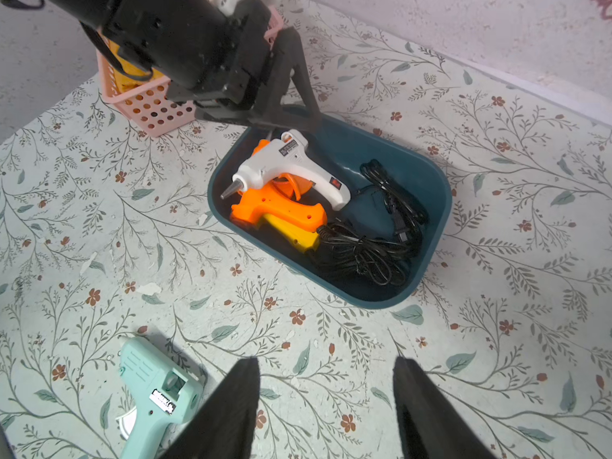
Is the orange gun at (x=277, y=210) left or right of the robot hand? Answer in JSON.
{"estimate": "left"}
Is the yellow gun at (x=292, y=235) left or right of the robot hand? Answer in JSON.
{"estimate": "left"}
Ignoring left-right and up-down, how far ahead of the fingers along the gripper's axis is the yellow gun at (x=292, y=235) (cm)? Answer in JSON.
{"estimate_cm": 21.4}
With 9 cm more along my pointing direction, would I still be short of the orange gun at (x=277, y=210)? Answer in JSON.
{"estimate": true}
